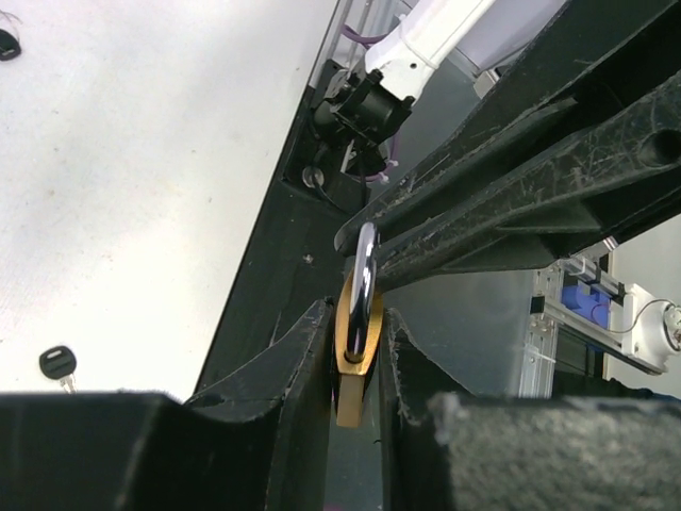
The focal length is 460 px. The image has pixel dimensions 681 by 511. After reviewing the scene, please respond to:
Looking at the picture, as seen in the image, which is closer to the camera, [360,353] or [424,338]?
[360,353]

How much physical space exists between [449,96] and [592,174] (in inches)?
28.87

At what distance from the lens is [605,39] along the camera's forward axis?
103 mm

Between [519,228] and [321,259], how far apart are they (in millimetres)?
469

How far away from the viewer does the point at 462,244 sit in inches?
4.82

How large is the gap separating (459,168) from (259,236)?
45.1 centimetres

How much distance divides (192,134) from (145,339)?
0.757 feet

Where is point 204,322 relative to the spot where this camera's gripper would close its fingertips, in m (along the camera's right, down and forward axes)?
(-0.150, 0.053, 0.355)

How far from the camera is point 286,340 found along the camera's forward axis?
0.357ft

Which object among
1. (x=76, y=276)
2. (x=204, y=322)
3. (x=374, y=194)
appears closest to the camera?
(x=76, y=276)

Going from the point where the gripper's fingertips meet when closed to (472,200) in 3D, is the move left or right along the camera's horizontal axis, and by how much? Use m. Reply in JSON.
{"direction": "right", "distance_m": 0.029}

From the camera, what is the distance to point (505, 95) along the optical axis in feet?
0.372

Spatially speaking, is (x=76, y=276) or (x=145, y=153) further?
(x=145, y=153)

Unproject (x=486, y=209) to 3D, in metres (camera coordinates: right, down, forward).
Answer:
(0.037, -0.012, 0.115)

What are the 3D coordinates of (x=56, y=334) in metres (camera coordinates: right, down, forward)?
(-0.258, 0.073, 0.435)

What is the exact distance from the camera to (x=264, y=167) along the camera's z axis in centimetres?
57.4

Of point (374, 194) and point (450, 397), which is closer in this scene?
point (450, 397)

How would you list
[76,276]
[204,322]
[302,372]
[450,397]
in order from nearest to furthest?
[450,397]
[302,372]
[76,276]
[204,322]

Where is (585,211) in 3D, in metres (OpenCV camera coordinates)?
(0.077, -0.014, 0.139)

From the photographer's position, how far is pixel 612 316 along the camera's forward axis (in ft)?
3.015

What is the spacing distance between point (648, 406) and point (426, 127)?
74.9cm

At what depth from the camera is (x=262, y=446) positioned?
0.174 ft

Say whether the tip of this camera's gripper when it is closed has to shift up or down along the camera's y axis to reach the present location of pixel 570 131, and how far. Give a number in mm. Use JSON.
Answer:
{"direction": "up", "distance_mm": 51}

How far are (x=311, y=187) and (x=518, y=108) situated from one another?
0.493 meters

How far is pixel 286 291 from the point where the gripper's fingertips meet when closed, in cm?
41.2

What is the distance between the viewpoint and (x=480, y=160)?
0.388 ft

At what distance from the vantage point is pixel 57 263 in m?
0.446
